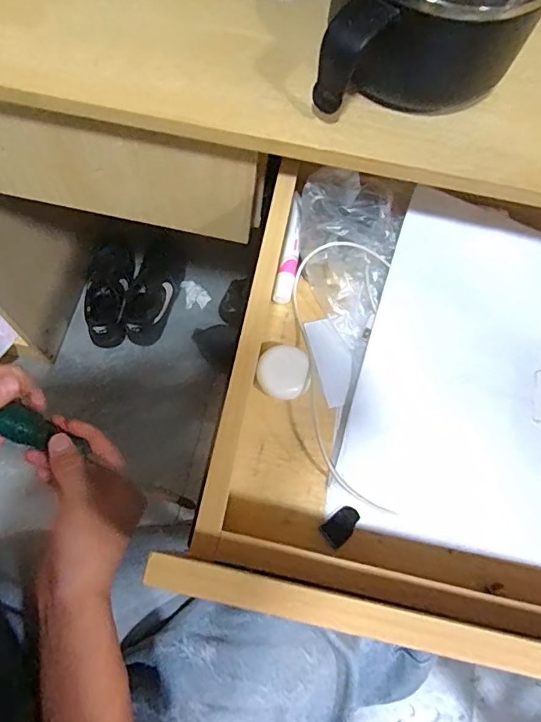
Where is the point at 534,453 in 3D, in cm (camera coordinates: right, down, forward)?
(22.5, 7.8, 42.8)

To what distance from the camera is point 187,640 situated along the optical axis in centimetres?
39.5

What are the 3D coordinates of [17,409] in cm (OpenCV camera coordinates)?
(-21.0, 4.0, 39.1)

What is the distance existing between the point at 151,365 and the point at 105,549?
718 millimetres

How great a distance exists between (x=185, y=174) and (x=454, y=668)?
0.938 metres

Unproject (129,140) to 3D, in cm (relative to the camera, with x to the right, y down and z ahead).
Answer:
(-12.2, -19.1, 40.0)

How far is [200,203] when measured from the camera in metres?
0.464

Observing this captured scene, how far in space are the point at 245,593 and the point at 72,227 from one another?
93.8 cm

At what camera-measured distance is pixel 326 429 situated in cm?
42.0

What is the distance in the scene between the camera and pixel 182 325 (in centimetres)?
107.8

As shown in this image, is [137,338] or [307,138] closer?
[307,138]

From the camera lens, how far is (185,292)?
3.545 feet

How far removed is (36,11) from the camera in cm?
38.0

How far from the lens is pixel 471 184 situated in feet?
1.174

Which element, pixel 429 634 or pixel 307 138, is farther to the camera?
pixel 307 138

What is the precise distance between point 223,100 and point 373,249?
18.6 cm

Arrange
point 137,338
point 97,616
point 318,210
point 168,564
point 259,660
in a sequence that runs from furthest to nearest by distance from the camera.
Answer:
point 137,338 > point 318,210 > point 259,660 > point 97,616 > point 168,564

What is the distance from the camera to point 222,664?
0.382 metres

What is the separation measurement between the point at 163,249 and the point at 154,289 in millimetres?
104

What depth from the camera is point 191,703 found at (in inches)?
14.30

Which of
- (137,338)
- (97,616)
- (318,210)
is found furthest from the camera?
(137,338)

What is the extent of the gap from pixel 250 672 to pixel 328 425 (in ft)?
0.645

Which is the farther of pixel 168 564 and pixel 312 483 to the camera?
pixel 312 483
